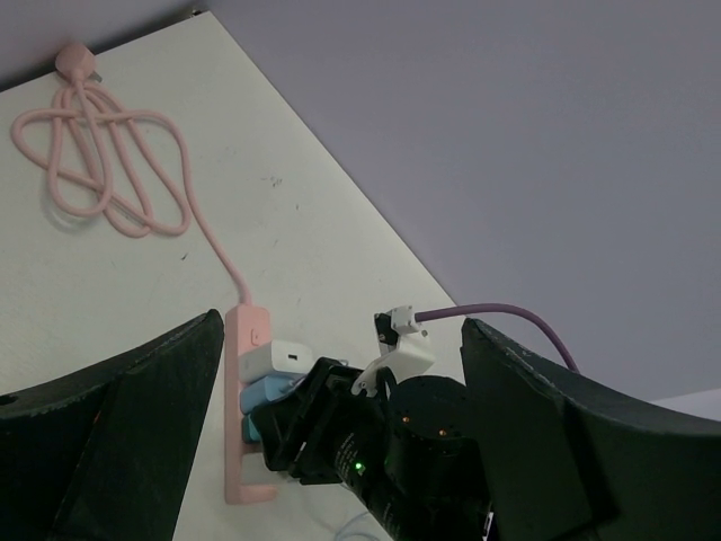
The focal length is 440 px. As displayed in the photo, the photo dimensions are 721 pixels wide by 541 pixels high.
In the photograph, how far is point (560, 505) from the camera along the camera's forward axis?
0.254 ft

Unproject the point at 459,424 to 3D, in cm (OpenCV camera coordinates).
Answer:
(6.0, 9.0, 26.1)

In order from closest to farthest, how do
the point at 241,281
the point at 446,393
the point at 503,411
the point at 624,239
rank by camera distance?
the point at 503,411, the point at 446,393, the point at 241,281, the point at 624,239

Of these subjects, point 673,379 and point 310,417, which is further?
point 673,379

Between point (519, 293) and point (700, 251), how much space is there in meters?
0.303

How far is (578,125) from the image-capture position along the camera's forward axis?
2.144 feet

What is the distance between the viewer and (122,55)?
20.70 inches

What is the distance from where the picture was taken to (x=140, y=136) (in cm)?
49.5

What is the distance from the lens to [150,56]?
1.833 ft

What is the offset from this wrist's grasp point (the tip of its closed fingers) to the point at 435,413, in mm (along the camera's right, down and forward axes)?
(53, 67, 119)

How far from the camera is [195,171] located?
545mm

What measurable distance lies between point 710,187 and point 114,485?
0.833m

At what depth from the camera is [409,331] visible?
36.0cm

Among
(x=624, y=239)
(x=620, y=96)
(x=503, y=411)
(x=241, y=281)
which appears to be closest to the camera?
(x=503, y=411)

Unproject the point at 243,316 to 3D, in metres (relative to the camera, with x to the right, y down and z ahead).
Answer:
(-0.127, 0.047, 0.486)

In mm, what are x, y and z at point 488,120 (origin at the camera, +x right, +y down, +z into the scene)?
(202, -239, 683)

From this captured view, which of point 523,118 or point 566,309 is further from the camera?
point 566,309

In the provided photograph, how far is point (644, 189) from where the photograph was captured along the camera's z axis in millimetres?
688

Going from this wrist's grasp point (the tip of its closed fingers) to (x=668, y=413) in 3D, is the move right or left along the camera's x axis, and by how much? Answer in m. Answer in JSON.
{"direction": "right", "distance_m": 0.059}

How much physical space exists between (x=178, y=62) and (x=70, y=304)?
1.237 feet

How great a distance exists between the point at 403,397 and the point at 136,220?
34.5 cm

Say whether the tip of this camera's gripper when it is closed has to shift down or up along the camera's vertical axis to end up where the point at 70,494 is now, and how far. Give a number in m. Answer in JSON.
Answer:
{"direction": "down", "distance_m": 0.019}

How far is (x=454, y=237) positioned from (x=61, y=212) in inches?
24.86

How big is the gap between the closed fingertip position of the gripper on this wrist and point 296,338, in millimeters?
431

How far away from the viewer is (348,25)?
0.648 metres

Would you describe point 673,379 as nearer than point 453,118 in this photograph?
No

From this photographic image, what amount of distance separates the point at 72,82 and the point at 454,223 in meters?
0.611
